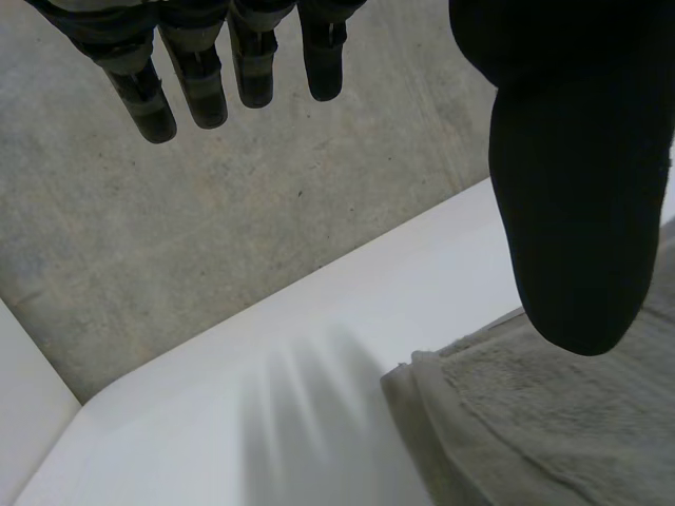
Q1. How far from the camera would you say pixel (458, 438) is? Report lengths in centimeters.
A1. Approximately 18.7 cm.

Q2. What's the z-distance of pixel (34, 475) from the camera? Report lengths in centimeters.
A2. I'd estimate 36.5 cm.

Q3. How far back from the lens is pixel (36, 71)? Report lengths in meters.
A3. Depth: 0.445 m.

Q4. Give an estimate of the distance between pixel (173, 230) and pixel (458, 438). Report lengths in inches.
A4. The distance is about 16.7 in.

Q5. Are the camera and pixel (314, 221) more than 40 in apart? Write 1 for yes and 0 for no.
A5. 0

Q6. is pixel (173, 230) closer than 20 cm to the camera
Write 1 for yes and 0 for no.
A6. 0

